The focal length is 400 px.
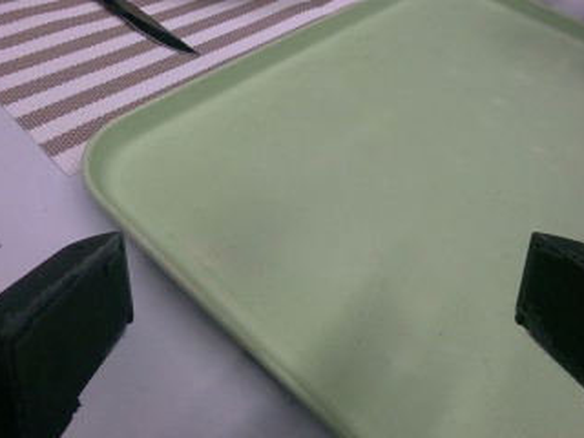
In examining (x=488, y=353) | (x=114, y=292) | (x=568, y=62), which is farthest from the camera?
(x=568, y=62)

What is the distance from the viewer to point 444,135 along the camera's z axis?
9.02 inches

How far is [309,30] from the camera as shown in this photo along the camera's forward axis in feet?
0.846

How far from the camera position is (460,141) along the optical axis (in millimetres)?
228

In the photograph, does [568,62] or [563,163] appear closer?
[563,163]

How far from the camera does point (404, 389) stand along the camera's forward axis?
139 millimetres

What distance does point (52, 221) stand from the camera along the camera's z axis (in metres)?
0.162

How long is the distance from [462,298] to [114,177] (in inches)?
6.29

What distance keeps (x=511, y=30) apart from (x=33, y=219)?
1.199 ft

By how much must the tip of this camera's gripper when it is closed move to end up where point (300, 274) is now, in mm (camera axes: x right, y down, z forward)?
(-5, 15, 48)

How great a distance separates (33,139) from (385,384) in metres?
0.188

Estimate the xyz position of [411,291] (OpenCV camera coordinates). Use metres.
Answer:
(0.049, 0.030, 0.164)

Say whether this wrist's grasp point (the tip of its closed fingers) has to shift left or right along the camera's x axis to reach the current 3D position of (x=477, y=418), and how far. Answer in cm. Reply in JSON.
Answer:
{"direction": "right", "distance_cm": 5.6}

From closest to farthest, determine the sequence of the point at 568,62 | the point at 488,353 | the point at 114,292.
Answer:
1. the point at 114,292
2. the point at 488,353
3. the point at 568,62

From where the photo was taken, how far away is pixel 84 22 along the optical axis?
0.245m

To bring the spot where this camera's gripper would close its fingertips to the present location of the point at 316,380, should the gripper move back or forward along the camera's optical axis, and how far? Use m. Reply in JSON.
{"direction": "forward", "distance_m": 0.022}

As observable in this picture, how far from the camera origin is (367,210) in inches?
7.37

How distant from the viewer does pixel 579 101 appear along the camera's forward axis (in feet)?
0.899

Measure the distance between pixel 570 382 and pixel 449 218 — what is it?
8.1cm

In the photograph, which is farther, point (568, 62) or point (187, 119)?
point (568, 62)

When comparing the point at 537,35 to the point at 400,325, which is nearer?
the point at 400,325

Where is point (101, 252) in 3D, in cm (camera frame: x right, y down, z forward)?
(-3.7, 0.7, 7.6)

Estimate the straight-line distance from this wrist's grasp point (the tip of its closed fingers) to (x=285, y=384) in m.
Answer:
0.048

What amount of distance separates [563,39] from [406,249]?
0.931 feet

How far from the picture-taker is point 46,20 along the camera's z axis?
0.241 m

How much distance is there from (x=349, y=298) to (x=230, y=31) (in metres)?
0.200

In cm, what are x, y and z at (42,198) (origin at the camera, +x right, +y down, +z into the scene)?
(-10.7, -0.9, 16.8)
